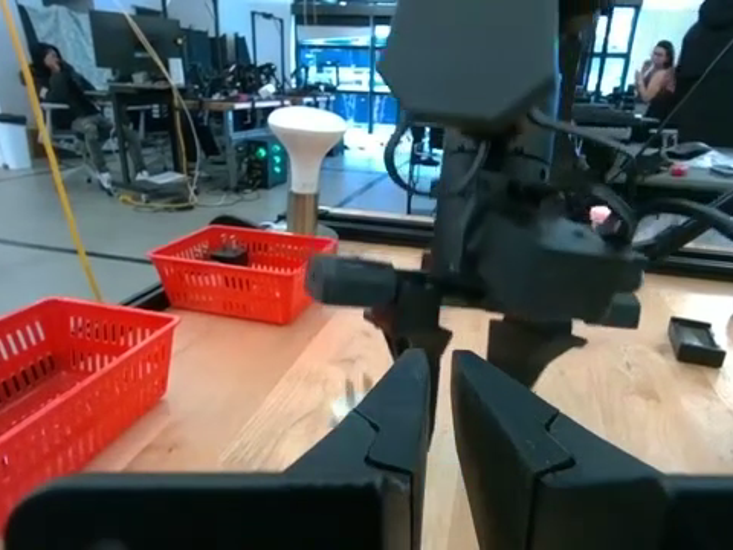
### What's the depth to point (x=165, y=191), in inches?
I'd estimate 156.4 inches.

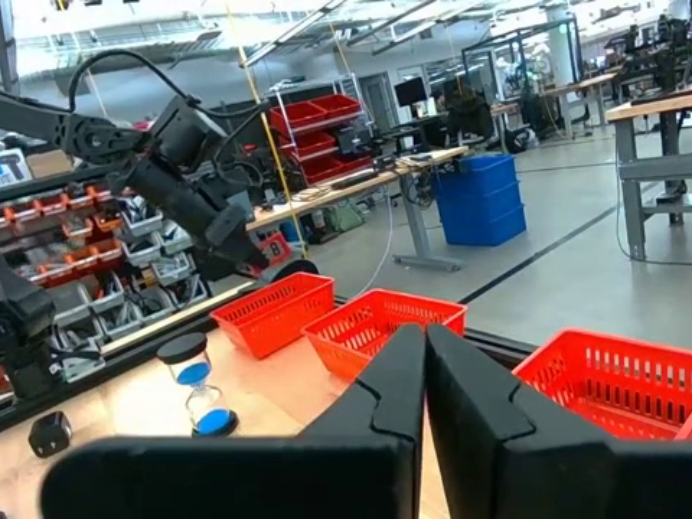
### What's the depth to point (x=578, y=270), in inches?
I'd estimate 94.1 inches.

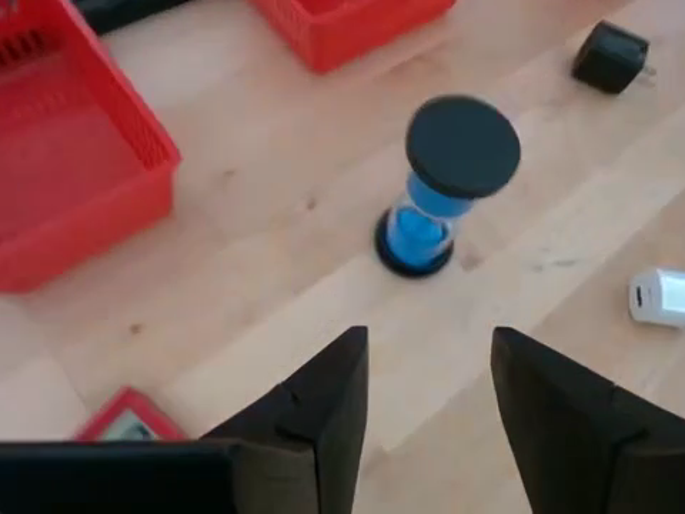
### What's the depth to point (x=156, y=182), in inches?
I'd estimate 8.5 inches.

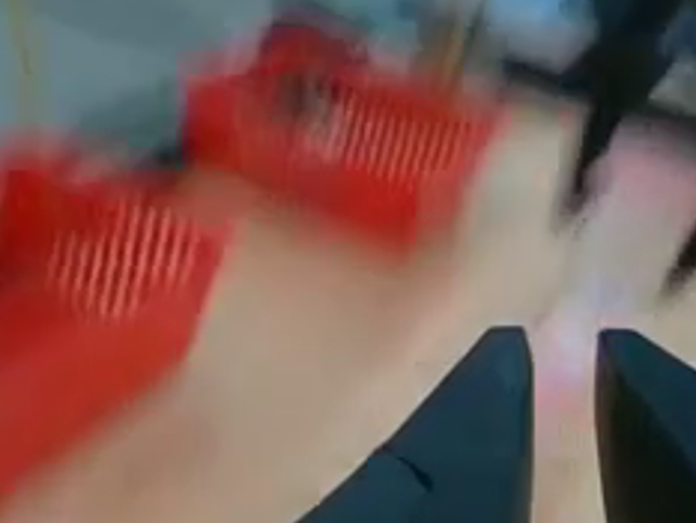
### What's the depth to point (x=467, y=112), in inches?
I'd estimate 21.2 inches.

